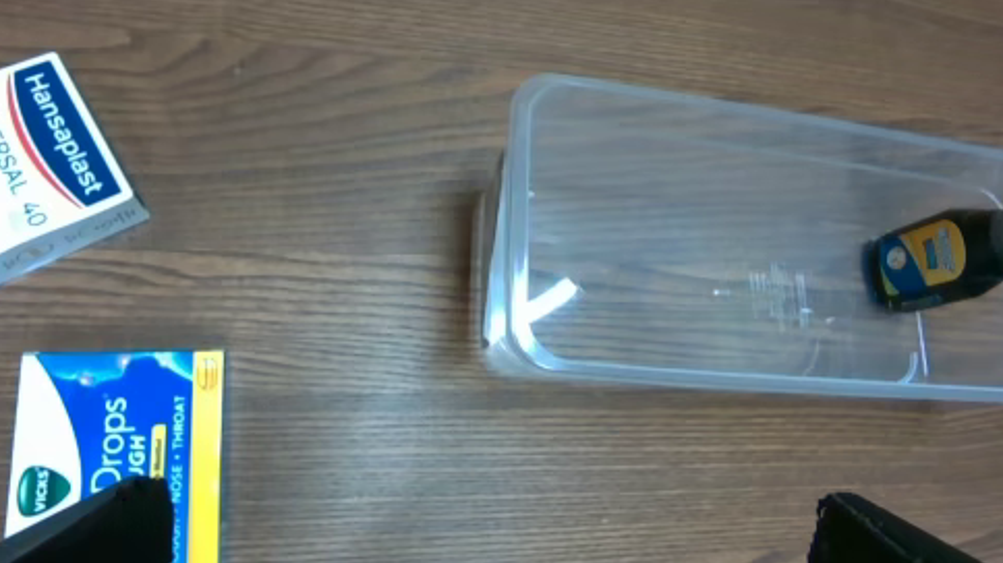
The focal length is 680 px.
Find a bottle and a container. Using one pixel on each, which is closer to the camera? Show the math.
Bottle: pixel (950, 255), depth ≈ 37.3 cm
Container: pixel (682, 212), depth ≈ 41.2 cm
Depths: 37.3 < 41.2
Closer to the camera: bottle
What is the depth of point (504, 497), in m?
0.342
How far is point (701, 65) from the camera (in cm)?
44.5
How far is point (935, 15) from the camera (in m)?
0.517
